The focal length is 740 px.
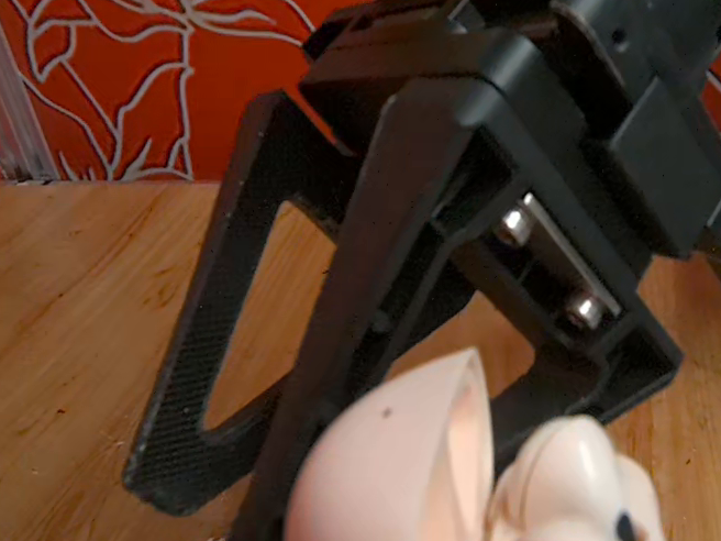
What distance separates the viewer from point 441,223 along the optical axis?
0.410 feet

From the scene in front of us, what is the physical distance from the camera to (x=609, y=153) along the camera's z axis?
0.121 meters

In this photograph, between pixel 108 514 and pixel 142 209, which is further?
pixel 142 209

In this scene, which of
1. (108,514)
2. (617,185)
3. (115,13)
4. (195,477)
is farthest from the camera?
(115,13)

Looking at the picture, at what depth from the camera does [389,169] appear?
0.127 meters

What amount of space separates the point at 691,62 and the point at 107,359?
1.643ft

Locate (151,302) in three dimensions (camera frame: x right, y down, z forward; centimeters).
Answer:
(-14.7, 1.9, 62.8)

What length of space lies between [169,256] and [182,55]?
0.246 metres

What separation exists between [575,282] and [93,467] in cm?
41.8

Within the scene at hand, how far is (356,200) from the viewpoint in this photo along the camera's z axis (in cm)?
13.2

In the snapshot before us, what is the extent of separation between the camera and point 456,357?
3.68 inches

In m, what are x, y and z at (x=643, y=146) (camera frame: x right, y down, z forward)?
(0.050, -0.021, 0.122)

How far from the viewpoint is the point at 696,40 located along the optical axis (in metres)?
0.151

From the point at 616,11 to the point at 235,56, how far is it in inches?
28.65

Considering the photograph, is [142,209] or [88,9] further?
[88,9]

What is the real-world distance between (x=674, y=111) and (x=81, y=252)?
650 mm

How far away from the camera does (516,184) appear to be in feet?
0.395

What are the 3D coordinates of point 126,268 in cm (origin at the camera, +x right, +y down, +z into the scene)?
(-17.8, -0.5, 68.0)

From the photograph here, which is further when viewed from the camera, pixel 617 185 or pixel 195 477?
pixel 195 477

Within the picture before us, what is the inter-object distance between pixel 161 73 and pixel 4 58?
16.0 centimetres

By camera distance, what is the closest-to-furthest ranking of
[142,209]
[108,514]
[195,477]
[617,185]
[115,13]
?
[617,185] → [195,477] → [108,514] → [142,209] → [115,13]

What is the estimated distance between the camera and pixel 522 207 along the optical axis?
4.88 inches

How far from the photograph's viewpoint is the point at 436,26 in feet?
0.457
